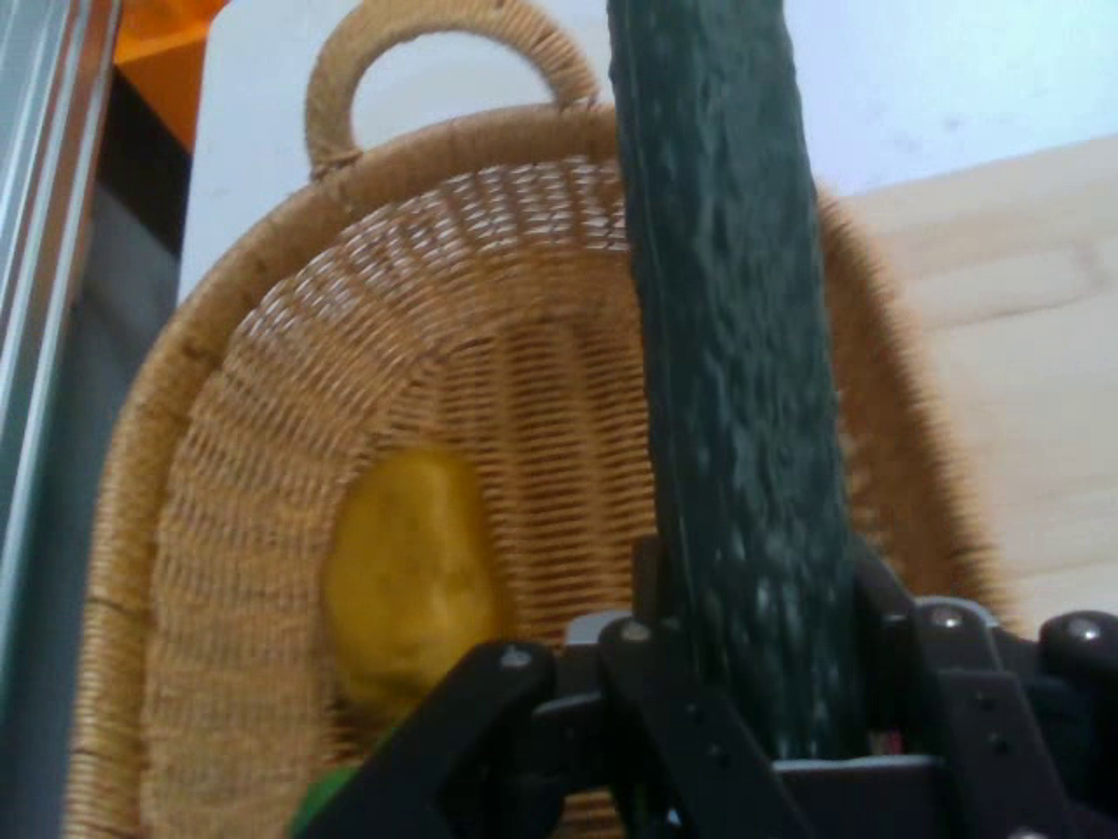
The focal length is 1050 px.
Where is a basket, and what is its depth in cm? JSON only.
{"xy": [437, 296], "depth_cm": 40.0}
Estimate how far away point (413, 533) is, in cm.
34.0
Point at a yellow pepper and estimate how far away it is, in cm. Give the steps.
Location: (409, 581)
Endpoints: (326, 603), (494, 563)
Span in the image = sqrt((494 - 326)**2 + (603 - 563)**2) = 173 px
True span ~ 5.5 cm
Distance from the camera = focal length * true span / span in the image = 1050 * 5.5 / 173 = 33.4 cm
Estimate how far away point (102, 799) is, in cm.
27.2
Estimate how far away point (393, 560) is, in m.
0.34
